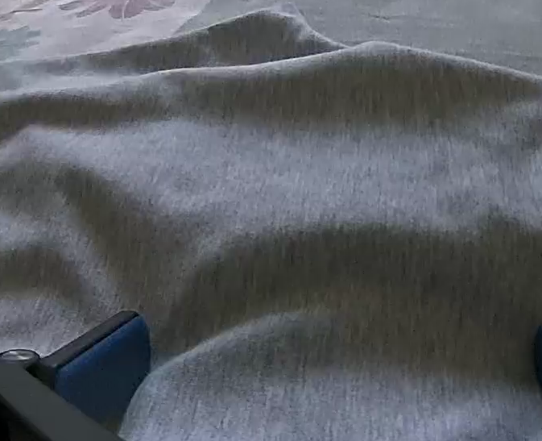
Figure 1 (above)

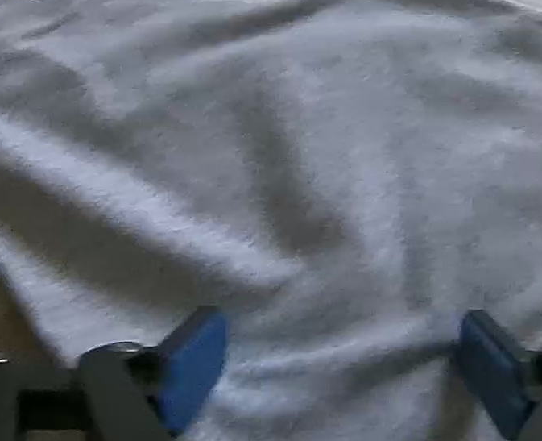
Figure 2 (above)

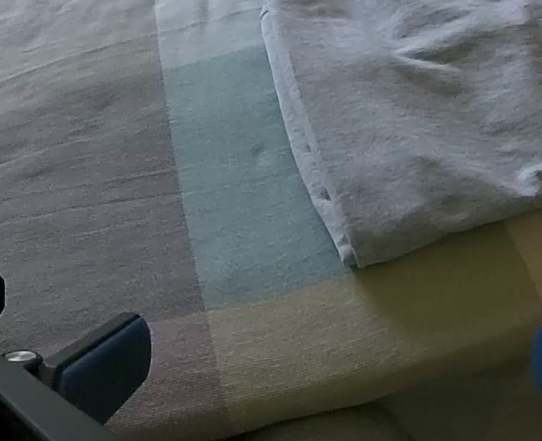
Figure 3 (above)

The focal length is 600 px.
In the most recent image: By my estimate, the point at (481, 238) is 0.29 m from the camera.
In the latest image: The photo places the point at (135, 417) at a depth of 0.27 m.
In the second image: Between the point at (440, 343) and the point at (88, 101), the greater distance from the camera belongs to the point at (88, 101).
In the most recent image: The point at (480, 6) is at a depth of 0.38 m.
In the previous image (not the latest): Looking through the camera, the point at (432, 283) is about 0.16 m away.
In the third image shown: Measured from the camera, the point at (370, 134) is 0.31 m away.
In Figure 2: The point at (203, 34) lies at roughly 0.24 m from the camera.
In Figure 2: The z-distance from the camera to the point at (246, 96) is 0.21 m.
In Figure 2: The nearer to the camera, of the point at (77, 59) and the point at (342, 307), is the point at (342, 307).
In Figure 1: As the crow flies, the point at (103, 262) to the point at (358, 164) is 0.08 m.
